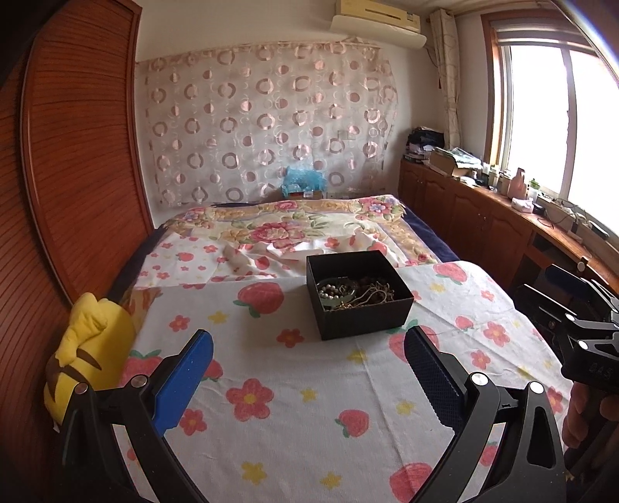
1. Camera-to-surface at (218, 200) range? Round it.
2.02 m.
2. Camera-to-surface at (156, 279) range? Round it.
0.70 m.
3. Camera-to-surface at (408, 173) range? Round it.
2.03 m.
